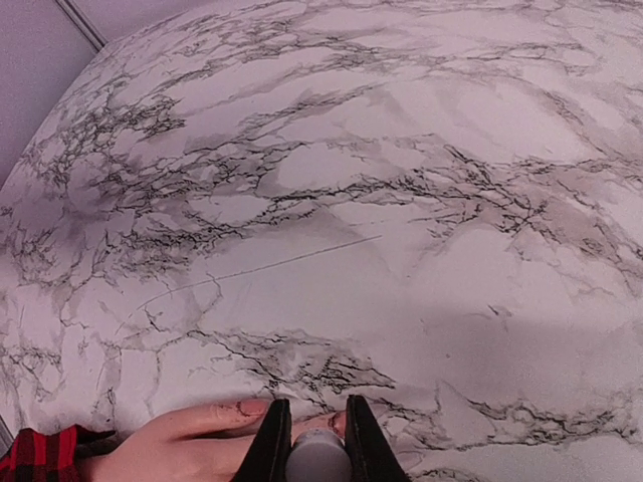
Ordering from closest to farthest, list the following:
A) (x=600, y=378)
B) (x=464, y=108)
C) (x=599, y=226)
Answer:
(x=600, y=378) → (x=599, y=226) → (x=464, y=108)

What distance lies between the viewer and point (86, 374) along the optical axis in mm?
228

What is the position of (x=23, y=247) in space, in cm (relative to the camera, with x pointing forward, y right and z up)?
(35.9, -39.6, -1.3)

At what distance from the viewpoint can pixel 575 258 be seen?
0.158 metres

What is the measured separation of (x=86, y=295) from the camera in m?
0.267

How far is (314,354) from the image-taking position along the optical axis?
184 millimetres

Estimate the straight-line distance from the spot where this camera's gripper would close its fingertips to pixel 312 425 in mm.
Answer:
60

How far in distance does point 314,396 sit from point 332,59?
289 mm

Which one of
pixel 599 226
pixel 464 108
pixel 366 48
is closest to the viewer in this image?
pixel 599 226

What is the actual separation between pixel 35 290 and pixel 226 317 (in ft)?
0.908

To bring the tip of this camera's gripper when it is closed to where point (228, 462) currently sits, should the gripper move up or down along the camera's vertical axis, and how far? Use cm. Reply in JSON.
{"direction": "down", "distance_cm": 5.9}

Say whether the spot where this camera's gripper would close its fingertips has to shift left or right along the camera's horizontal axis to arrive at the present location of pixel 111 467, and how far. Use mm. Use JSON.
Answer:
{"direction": "left", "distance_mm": 120}

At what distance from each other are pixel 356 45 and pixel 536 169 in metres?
0.211

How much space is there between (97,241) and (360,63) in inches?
11.87

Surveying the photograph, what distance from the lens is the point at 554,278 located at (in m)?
0.158

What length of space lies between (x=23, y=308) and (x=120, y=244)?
0.595 ft

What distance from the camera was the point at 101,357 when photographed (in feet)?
0.755

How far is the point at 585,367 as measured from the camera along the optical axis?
0.132m

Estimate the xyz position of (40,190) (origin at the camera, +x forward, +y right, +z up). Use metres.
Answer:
(0.412, -0.416, 0.073)

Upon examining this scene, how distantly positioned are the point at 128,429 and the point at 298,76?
0.330 m

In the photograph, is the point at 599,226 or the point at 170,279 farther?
the point at 170,279

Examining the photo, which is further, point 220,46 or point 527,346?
point 220,46

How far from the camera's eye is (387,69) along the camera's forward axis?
0.273 m

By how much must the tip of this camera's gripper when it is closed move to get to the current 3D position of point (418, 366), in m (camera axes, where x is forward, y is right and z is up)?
(0.071, 0.053, -0.014)

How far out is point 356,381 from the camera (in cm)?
17.1

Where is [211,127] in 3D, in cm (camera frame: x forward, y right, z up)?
(31.2, -9.8, 10.7)

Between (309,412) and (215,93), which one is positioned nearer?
(309,412)
